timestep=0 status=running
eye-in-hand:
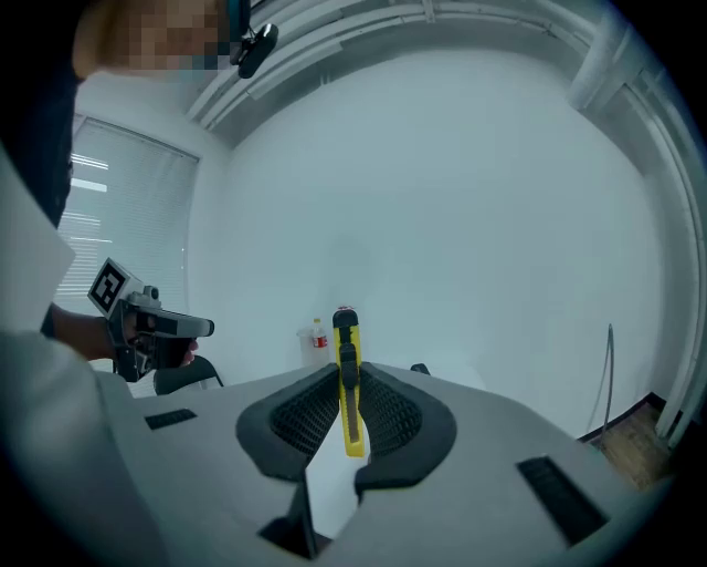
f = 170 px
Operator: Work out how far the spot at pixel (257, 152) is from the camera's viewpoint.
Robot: roughly 40.8 inches
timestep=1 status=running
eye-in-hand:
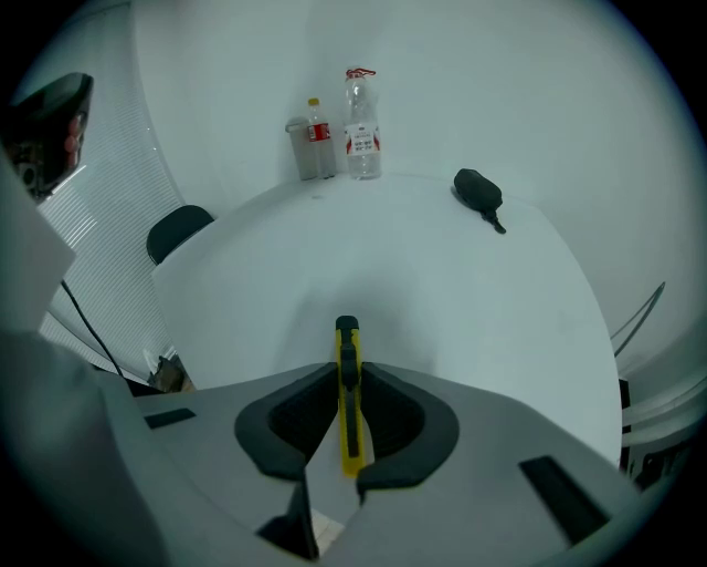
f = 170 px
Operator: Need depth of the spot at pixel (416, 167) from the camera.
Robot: roughly 17.2 inches
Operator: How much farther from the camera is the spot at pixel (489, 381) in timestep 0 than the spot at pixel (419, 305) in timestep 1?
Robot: 14.5 inches
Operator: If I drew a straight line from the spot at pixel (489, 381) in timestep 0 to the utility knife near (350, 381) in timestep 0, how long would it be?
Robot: roughly 32.1 inches
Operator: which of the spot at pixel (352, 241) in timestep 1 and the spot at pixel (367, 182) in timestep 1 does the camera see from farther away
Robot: the spot at pixel (367, 182) in timestep 1
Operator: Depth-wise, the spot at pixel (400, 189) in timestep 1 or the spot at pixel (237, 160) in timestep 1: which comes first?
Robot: the spot at pixel (400, 189) in timestep 1
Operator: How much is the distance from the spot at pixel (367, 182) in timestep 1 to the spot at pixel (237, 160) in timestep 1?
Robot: roughly 28.4 inches
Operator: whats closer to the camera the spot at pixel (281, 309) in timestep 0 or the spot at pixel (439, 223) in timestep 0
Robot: the spot at pixel (439, 223) in timestep 0
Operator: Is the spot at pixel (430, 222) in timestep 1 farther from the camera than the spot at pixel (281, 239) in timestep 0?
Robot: no
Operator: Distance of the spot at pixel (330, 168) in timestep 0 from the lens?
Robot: roughly 31.3 inches
